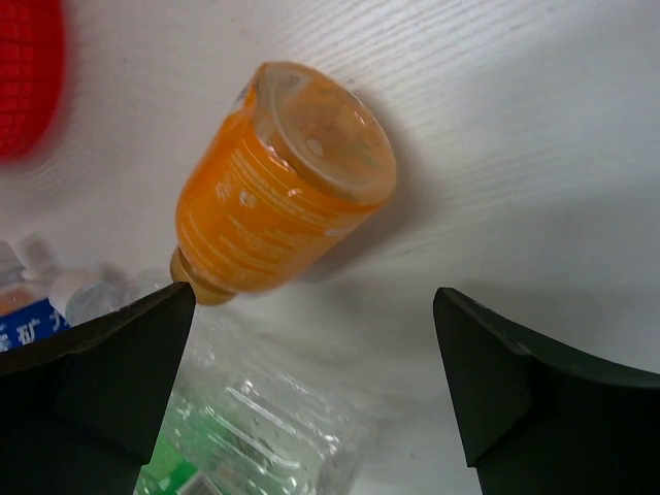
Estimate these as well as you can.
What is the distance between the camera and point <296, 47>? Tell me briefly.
The distance between the lens and point <296, 47> is 0.176 m.
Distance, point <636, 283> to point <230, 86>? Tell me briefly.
The vector from point <636, 283> to point <230, 86> has a length of 0.195 m.
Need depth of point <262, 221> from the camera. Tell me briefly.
Seen from the camera, point <262, 221> lies at a depth of 0.129 m.
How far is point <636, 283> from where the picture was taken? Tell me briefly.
The depth of point <636, 283> is 0.154 m.
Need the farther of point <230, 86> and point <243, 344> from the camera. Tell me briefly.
Seen from the camera, of point <230, 86> and point <243, 344> the further one is point <243, 344>.
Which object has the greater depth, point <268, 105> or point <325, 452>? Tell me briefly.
Of point <268, 105> and point <325, 452>, the more remote from the camera is point <325, 452>.
